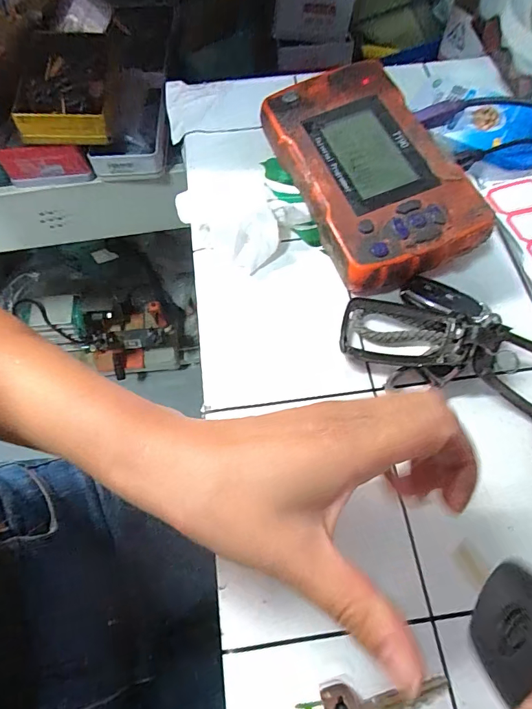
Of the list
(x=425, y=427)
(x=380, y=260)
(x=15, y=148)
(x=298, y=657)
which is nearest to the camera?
(x=425, y=427)

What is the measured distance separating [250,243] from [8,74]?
0.548 metres

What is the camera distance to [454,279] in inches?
11.18

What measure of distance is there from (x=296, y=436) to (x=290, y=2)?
1.804ft

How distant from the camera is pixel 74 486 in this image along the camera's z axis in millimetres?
367

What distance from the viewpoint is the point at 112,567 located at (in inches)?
12.90

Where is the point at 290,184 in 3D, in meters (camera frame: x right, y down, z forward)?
(0.019, -0.134, 0.323)

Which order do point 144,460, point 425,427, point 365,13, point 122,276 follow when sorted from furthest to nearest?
point 122,276 → point 365,13 → point 144,460 → point 425,427

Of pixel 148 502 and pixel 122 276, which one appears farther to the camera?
pixel 122 276

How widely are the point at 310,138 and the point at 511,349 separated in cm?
19.5

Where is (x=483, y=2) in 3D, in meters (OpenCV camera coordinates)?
(0.197, -0.318, 0.370)

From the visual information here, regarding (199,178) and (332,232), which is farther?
(199,178)

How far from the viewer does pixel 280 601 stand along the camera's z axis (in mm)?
207

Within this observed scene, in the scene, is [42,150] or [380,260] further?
[42,150]

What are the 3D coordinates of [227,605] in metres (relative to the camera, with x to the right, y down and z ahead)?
(-0.019, 0.127, 0.207)

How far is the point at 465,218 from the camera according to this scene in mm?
251

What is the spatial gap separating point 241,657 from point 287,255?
9.42 inches

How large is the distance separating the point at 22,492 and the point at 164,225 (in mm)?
382

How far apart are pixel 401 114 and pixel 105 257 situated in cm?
75.6

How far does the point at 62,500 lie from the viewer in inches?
13.68

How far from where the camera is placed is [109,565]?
1.071ft

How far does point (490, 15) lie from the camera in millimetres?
366

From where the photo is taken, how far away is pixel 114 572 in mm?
326
